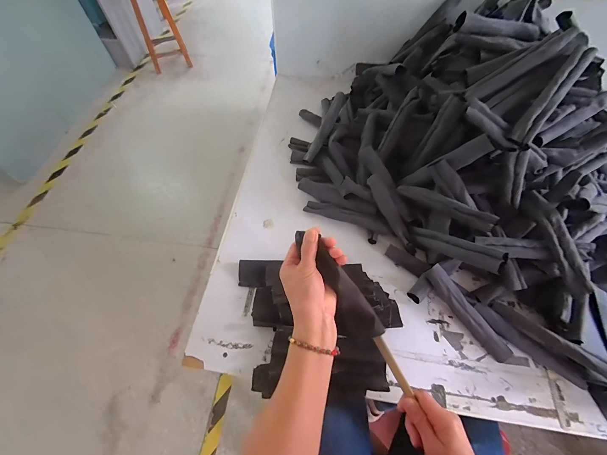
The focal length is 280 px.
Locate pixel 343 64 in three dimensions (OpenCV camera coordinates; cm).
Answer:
(12.5, -51.0, 86.9)

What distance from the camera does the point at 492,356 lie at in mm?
488

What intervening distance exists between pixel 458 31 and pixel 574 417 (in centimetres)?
70.6

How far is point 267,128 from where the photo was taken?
0.772 meters

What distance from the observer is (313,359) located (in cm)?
34.0

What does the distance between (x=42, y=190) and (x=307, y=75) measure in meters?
1.828

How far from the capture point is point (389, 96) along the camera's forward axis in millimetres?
697

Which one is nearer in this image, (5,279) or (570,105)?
(570,105)

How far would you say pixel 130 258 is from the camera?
146.5cm

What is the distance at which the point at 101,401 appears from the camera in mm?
1103

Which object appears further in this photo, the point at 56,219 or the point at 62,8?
the point at 62,8

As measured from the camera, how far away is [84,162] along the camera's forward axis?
1.728m

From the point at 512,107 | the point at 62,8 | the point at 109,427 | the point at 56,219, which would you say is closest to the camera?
the point at 512,107

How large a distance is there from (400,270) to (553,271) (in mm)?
251

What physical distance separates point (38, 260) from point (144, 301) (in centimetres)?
67.9

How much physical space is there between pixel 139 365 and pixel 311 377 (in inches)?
45.57

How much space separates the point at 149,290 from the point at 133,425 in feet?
1.785

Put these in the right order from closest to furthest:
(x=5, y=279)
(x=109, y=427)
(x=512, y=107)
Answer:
(x=512, y=107) → (x=109, y=427) → (x=5, y=279)

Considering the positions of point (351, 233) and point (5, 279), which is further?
point (5, 279)

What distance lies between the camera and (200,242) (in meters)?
1.458

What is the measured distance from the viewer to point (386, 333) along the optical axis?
0.498m

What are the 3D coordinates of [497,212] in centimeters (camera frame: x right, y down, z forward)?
(38.4, -2.9, 55.1)

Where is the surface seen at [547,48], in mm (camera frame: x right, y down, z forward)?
(411, -301, 469)
